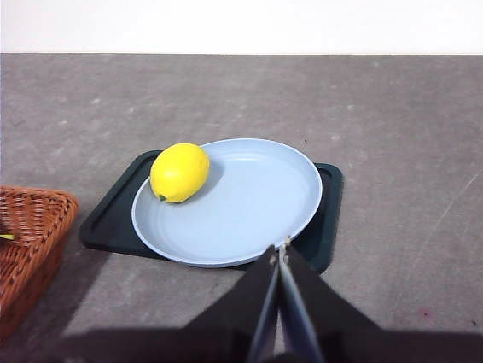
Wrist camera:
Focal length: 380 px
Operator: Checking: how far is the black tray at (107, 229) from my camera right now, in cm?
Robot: 41.4 centimetres
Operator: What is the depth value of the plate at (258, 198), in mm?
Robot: 427 millimetres
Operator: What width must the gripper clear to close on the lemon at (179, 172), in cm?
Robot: 6.0 centimetres
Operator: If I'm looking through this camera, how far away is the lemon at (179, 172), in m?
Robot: 0.403 metres
